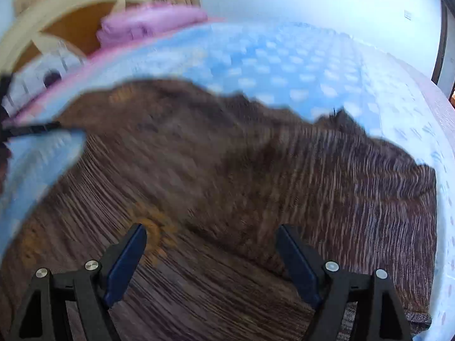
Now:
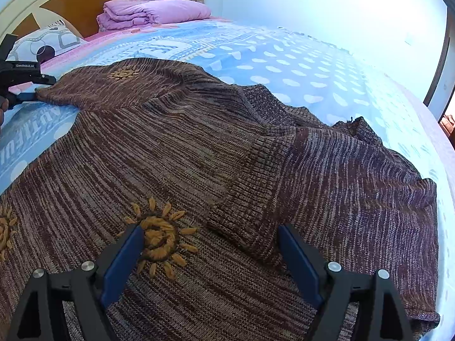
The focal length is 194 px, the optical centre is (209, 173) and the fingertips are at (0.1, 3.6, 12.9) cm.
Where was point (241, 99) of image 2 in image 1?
[221, 108]
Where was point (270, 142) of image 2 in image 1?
[241, 148]
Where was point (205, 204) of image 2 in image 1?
[186, 208]
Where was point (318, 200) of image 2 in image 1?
[287, 197]
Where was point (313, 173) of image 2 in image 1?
[285, 172]
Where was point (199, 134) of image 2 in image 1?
[184, 146]
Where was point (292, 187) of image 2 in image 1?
[262, 187]
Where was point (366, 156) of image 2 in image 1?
[345, 148]
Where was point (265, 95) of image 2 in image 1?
[242, 103]
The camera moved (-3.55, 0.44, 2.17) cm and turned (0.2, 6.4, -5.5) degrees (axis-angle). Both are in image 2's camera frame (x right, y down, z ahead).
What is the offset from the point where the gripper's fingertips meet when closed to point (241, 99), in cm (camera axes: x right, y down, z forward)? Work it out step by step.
In image 1: (221, 108)
Lens distortion: small
Corrected for the turn = (221, 108) rotated by (-0.2, -6.4, 5.5) degrees = (205, 109)
Shift in x = 205 − 241 = -36 px
Pixels from centre = 205 − 209 = -4 px
Depth = (focal length × move right − pixels from centre × move ahead) / shift = (194 × (-3.55) − (-4) × 2.17) / (-36) = (-688.7 − (-8.68)) / (-36) = -680.02 / (-36) = 18.9 cm
Right of the camera ≈ 3.2 cm
Down from the camera ≈ -7.7 cm
From the fingertips = (right, down, depth) − fingertips = (3.2, -7.7, 18.9) − (0.1, 3.6, 12.9) = (3.1, -11.3, 6.0) cm
Between the fingers? no
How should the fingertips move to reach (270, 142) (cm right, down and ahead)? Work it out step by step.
In image 1: (241, 148)
Lens distortion: small
Corrected for the turn = (241, 148) rotated by (-0.2, -6.4, 5.5) degrees = (221, 151)
Shift in x = 221 − 270 = -49 px
Pixels from centre = 221 − 209 = 12 px
Depth = (focal length × move right − pixels from centre × move ahead) / shift = (194 × (-3.55) − 12 × 2.17) / (-49) = (-688.7 − 26.04) / (-49) = -714.74 / (-49) = 14.6 cm
Right of the camera = (x − centre x) × depth / focal length = (270 − 209) × 14.6 / 194 = 4.6 cm
Down from the camera = (y − centre y) × depth / focal length = (142 − 173) × 14.6 / 194 = -2.3 cm
From the fingertips = (right, down, depth) − fingertips = (4.6, -2.3, 14.6) − (0.1, 3.6, 12.9) = (4.5, -5.9, 1.7) cm
Between the fingers? no
